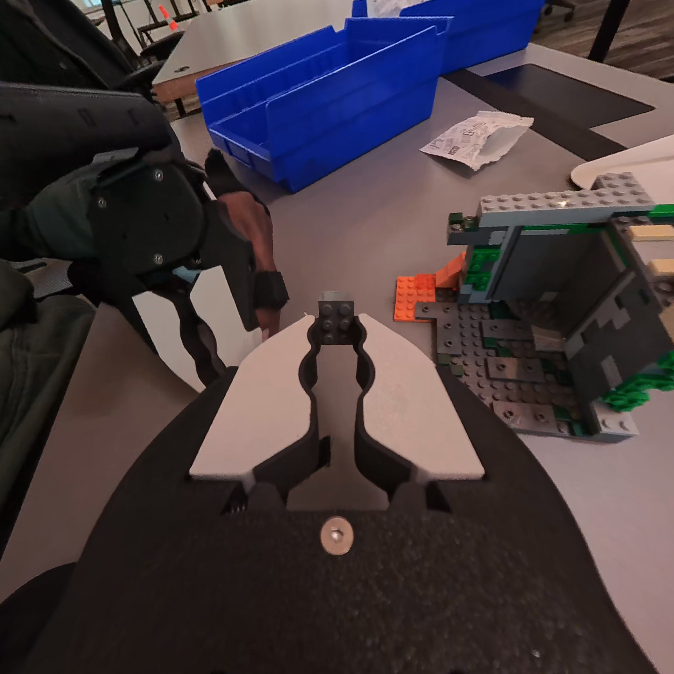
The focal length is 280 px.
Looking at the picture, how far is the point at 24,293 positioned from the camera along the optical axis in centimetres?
28.1

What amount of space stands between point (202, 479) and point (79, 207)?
0.37 metres

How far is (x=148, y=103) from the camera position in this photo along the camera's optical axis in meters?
0.15

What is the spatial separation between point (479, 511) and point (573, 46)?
3825 mm

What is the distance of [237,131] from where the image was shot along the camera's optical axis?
0.45 metres

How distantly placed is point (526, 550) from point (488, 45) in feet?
2.51

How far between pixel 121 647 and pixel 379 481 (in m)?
0.05

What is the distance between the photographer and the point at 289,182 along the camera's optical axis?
356 millimetres

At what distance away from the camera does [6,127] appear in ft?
0.29

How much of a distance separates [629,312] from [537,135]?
347 mm

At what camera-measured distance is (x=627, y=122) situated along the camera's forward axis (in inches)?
13.37

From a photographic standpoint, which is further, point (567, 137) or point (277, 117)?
point (567, 137)

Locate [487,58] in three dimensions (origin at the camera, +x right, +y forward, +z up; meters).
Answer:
(0.280, 0.527, 0.520)

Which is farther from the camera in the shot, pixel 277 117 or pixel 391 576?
pixel 277 117

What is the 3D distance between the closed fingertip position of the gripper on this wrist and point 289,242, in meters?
0.20

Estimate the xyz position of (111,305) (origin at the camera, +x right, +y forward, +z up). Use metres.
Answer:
(-0.244, 0.305, 0.034)

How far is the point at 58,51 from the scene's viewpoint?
0.86m

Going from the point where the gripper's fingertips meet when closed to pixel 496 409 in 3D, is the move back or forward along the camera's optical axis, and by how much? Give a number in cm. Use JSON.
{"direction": "forward", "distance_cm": 2.9}

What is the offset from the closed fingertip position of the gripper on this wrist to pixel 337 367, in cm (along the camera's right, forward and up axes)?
(0.1, 7.2, -3.2)

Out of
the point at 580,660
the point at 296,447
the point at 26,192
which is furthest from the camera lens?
the point at 26,192

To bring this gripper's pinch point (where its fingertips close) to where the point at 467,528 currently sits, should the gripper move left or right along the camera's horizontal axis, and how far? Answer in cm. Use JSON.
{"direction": "right", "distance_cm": 2.3}

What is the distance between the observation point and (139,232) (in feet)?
0.52

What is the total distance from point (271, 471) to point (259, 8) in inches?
64.70

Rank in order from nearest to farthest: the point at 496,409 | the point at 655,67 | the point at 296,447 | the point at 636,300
the point at 296,447 < the point at 636,300 < the point at 496,409 < the point at 655,67

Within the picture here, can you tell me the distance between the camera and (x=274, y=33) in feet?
2.43

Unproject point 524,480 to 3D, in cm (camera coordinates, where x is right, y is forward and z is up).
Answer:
(4.1, 6.2, -3.1)

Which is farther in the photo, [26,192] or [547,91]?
[547,91]
